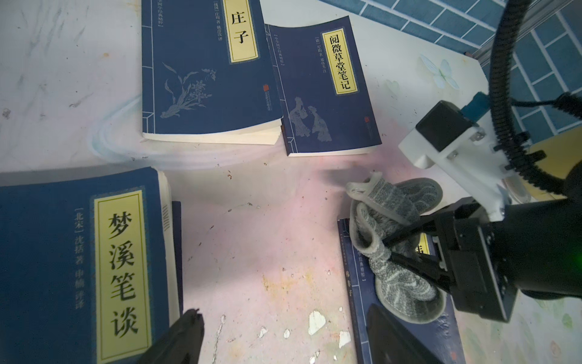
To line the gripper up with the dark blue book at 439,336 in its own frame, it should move 18.1cm to the right and 15.7cm down.
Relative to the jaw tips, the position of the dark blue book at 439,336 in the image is lower.
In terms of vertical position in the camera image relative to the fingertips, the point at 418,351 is further down.
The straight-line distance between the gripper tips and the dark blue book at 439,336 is 25.2cm.
